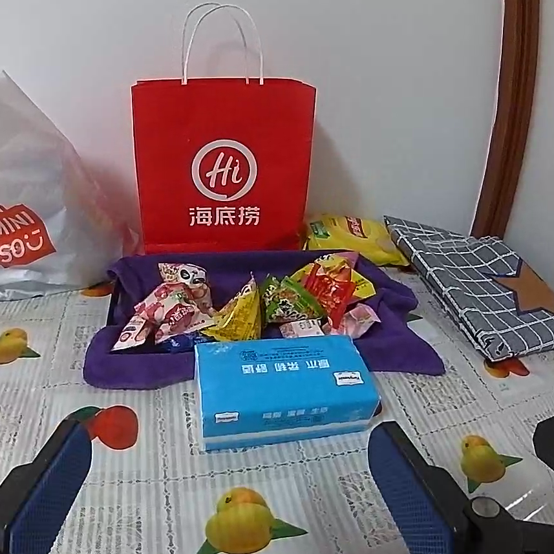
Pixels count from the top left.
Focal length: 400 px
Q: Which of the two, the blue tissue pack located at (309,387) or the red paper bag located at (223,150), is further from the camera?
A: The red paper bag
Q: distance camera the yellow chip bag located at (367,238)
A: 60.6 centimeters
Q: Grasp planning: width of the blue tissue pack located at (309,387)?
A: 9.2 centimeters
